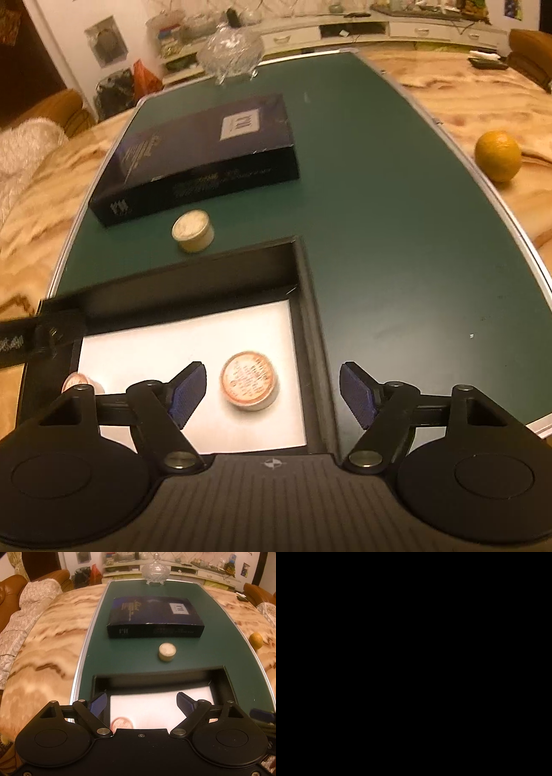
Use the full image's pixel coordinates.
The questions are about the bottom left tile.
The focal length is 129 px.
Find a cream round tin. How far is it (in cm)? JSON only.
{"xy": [167, 652], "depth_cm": 30.6}
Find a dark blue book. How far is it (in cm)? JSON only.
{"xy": [155, 617], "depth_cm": 34.4}
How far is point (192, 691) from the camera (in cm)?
27.0
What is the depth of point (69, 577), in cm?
115.8
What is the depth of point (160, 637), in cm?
36.5
